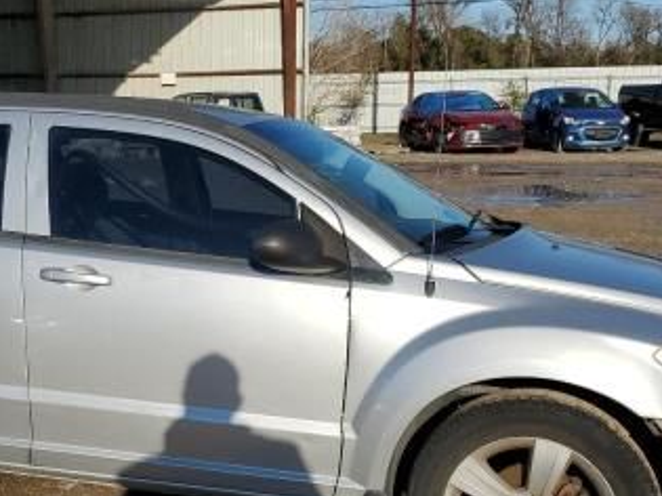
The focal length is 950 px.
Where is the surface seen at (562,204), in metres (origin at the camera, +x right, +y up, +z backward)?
(3.39, 0.62, -14.64)

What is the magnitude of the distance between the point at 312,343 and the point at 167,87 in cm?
1911

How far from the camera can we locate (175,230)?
3442mm

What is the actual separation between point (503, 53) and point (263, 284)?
193 feet

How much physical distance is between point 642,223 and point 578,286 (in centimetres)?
979

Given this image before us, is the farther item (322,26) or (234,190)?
(322,26)

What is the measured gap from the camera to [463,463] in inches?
123

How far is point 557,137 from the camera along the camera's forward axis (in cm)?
2700

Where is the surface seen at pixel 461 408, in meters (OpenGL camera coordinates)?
(0.42, -0.52, -3.14)

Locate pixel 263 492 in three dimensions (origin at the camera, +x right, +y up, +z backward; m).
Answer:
(-0.24, -0.86, -3.32)

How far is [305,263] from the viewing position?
314 centimetres

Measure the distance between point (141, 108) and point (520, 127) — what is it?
23.9 meters

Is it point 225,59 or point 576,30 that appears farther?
point 576,30

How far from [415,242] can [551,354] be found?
24.8 inches

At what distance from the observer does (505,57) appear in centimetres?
5990

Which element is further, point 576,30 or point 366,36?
point 576,30

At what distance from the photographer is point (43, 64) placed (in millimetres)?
21715

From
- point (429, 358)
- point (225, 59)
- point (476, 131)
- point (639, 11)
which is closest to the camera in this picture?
point (429, 358)

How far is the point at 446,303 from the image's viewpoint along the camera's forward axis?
317 cm

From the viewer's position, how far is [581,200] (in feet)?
49.9

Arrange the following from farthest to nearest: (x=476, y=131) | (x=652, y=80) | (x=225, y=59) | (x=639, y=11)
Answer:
(x=639, y=11), (x=652, y=80), (x=476, y=131), (x=225, y=59)

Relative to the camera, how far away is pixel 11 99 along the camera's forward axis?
3686 millimetres

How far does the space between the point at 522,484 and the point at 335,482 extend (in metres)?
0.61
